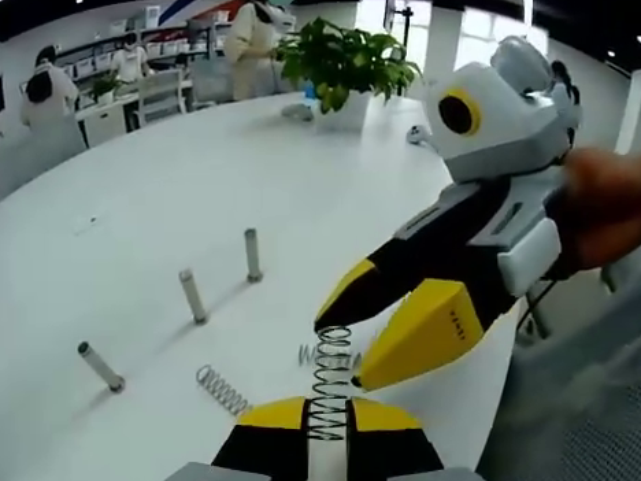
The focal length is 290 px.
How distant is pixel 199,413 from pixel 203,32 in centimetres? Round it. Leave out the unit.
451

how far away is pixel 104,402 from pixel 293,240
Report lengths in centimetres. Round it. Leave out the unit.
27

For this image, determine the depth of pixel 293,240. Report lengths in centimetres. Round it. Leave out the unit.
35

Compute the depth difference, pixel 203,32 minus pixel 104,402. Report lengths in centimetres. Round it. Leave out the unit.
290

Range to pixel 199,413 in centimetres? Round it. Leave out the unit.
18

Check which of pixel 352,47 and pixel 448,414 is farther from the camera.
pixel 352,47

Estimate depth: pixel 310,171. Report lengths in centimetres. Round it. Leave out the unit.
53

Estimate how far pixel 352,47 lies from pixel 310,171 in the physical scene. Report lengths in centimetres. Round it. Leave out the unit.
38

